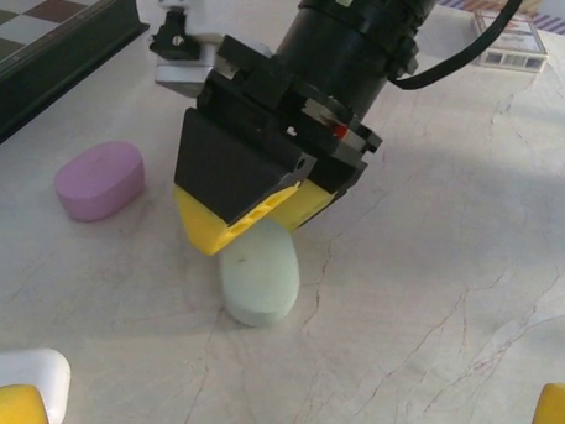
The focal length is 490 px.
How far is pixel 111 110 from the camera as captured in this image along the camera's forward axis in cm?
39.3

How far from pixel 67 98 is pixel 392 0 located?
0.290m

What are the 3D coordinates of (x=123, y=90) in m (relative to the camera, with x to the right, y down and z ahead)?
(-0.135, -0.102, 0.414)

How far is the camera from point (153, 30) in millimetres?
493

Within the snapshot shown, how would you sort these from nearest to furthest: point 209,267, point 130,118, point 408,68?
point 408,68 → point 209,267 → point 130,118

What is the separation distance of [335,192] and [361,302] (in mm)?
64

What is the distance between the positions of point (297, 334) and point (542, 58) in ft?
1.228

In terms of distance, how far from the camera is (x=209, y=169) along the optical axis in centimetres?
22.3

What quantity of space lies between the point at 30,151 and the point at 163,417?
23.0 cm

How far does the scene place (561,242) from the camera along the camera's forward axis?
12.29 inches

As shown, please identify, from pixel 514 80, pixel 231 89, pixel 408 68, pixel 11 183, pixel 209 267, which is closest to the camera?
pixel 231 89

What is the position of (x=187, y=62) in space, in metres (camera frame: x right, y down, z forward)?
(-0.052, -0.081, 0.266)

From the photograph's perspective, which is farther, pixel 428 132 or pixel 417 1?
pixel 428 132

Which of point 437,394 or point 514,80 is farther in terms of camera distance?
point 514,80

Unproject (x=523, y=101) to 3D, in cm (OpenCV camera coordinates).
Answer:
(21.4, -9.8, 43.1)

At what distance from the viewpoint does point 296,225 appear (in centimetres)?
29.1

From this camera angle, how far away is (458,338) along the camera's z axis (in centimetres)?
25.9

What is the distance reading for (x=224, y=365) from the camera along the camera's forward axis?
0.243m

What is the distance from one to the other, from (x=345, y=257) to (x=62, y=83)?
0.280 metres

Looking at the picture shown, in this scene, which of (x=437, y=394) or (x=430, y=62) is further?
(x=430, y=62)

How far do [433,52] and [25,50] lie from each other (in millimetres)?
367

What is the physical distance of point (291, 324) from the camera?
0.262 meters

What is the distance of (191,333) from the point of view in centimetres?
25.6
